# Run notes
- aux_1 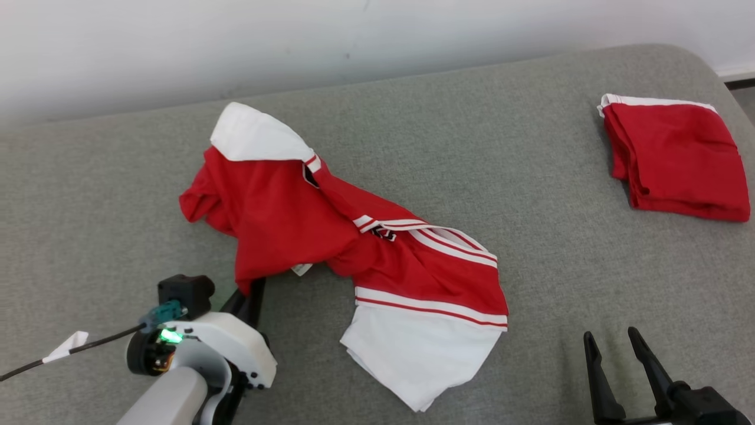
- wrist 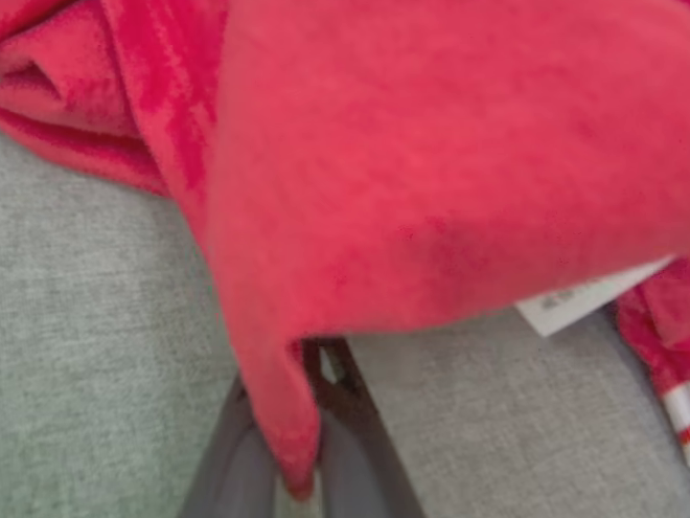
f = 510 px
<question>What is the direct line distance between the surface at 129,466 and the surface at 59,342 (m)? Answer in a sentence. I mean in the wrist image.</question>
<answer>The surface at 129,466 and the surface at 59,342 are 0.029 m apart.</answer>
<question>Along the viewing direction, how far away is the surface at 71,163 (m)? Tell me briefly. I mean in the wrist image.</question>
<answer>The surface at 71,163 sits 0.120 m from the camera.</answer>
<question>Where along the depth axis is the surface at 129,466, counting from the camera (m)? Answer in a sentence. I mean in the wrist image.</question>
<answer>Along the camera's viewing axis, the surface at 129,466 is 0.087 m out.</answer>
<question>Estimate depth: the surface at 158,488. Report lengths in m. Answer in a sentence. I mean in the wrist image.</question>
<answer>The distance between the lens and the surface at 158,488 is 0.087 m.</answer>
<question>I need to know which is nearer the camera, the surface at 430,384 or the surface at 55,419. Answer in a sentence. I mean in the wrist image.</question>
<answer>The surface at 430,384 and the surface at 55,419 differ in depth, and the closer of them is the surface at 55,419.</answer>
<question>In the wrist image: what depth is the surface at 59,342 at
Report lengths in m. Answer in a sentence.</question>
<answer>In camera coordinates, the surface at 59,342 has a depth of 0.095 m.</answer>
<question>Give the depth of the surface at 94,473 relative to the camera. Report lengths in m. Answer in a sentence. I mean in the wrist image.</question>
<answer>The surface at 94,473 has a depth from the camera of 0.084 m.</answer>
